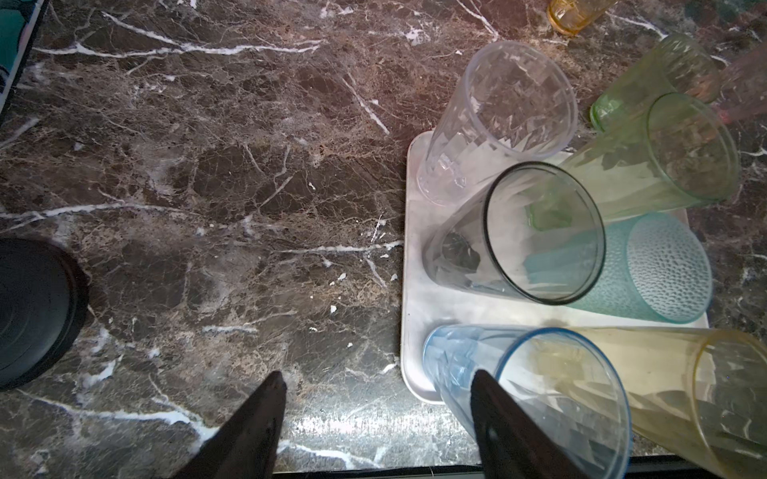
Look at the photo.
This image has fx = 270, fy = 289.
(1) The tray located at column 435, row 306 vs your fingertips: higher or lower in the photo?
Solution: Higher.
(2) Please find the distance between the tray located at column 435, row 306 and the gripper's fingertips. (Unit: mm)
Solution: Approximately 201 millimetres.
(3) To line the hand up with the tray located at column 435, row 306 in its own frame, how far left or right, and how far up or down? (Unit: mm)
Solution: Right by 63 millimetres, down by 106 millimetres.
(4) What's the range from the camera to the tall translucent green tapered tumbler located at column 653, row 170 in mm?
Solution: Approximately 193 millimetres.
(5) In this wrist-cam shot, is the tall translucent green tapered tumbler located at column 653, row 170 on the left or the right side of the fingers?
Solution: Right.
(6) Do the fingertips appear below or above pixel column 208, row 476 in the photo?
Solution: Above.
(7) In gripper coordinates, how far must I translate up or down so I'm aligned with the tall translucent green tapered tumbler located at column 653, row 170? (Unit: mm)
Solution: Up by 38 millimetres.
